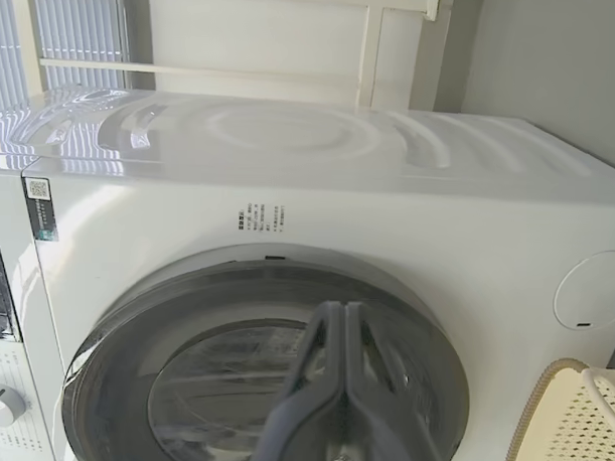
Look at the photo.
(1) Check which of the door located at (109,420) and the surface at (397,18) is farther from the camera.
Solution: The surface at (397,18)
